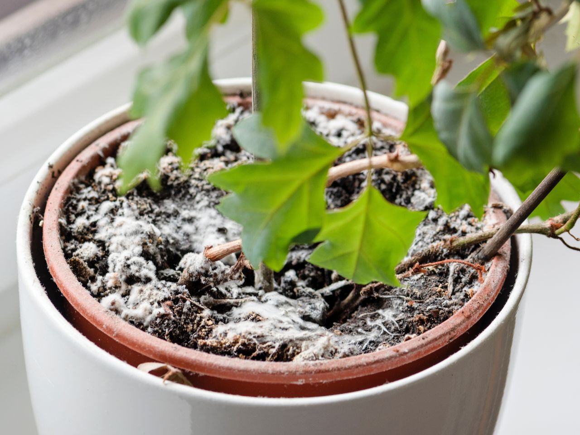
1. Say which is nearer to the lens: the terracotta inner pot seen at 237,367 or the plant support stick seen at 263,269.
The terracotta inner pot
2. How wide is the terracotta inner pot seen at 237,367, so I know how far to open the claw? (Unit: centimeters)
Around 12.3 centimeters
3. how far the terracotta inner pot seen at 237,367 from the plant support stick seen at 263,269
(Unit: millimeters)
Around 54 millimeters
